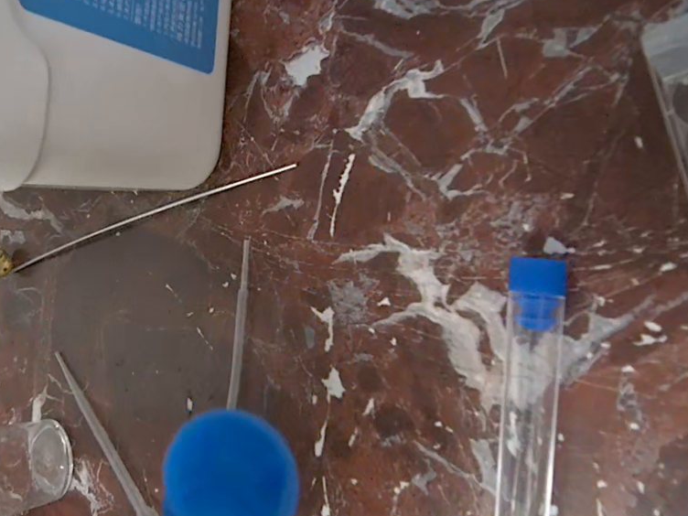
How far is point (210, 260) from me, looking through this camera? Answer: 29.1 cm
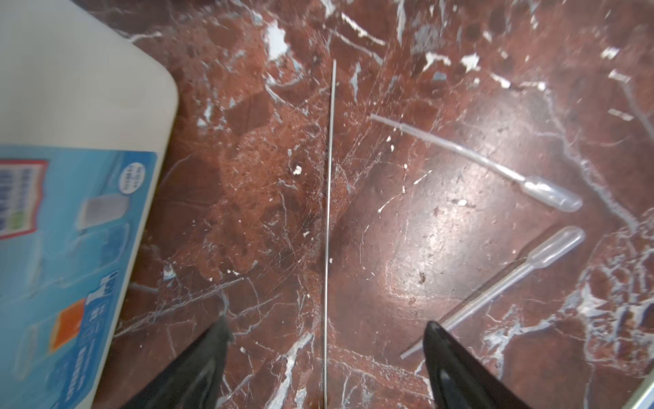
How far is point (214, 136) from me, looking through this camera? Answer: 15.9 cm
